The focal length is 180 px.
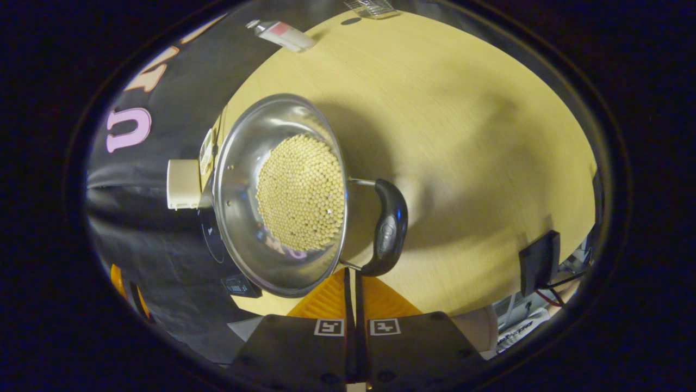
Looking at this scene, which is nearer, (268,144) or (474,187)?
(474,187)

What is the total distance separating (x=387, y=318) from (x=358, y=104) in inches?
9.93

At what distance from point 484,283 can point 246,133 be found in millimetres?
397

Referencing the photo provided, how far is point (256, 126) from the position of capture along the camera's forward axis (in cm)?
21.3

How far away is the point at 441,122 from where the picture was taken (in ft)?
0.509

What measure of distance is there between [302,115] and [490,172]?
229 millimetres

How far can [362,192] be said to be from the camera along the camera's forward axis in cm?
20.2

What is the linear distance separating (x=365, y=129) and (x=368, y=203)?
4.03 inches

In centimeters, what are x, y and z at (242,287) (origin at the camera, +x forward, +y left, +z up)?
(33.3, 27.1, -25.1)

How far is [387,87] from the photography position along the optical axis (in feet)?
0.592

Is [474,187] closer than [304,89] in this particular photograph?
Yes

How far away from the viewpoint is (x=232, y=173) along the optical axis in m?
0.248

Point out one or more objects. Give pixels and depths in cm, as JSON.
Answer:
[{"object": "pot", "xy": [283, 196], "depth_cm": 25.2}]

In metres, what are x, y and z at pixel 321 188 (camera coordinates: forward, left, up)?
(0.220, 0.035, 0.018)

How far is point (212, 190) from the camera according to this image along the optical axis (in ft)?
1.083

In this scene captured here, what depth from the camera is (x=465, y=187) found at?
14.9 centimetres

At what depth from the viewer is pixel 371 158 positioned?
0.650 ft

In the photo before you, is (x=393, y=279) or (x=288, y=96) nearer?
(x=288, y=96)
